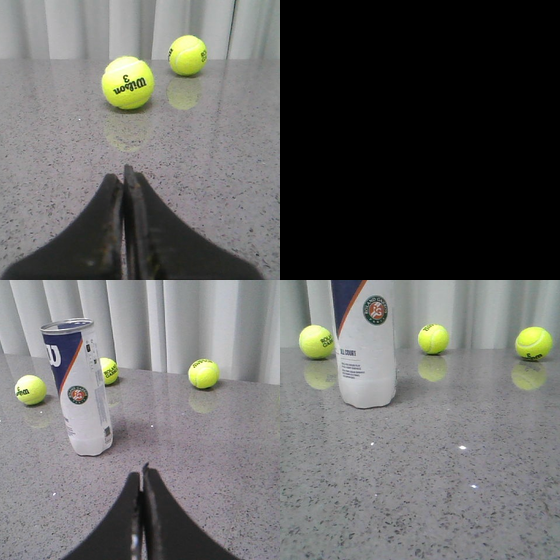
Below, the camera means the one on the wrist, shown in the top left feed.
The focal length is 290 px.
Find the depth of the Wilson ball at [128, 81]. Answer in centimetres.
About 35.5 centimetres from the camera.
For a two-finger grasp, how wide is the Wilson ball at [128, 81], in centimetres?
About 6.8 centimetres.
